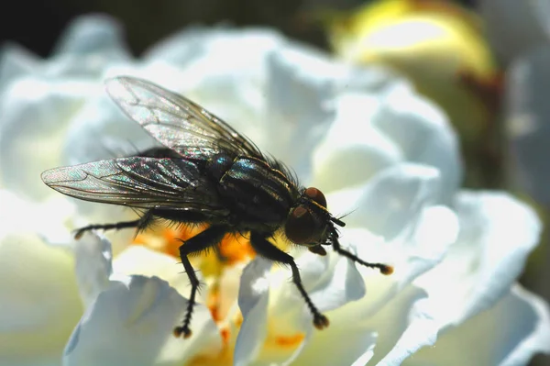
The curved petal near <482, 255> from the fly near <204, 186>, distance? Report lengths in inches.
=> Going straight from the curved petal near <482, 255> to the fly near <204, 186> covers 0.5 inches.
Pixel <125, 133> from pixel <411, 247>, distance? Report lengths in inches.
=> Going straight from pixel <125, 133> to pixel <411, 247> covers 0.6 inches.
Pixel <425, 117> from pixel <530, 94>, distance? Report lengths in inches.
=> Going straight from pixel <425, 117> to pixel <530, 94> covers 0.3 inches.
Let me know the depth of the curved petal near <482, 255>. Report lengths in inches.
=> From the lens, the curved petal near <482, 255> is about 1.9 inches away.
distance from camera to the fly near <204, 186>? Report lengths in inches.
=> From where the picture was taken, the fly near <204, 186> is about 1.8 inches away.
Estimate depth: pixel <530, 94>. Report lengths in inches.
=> The scene depth at pixel <530, 94> is 2.2 inches.
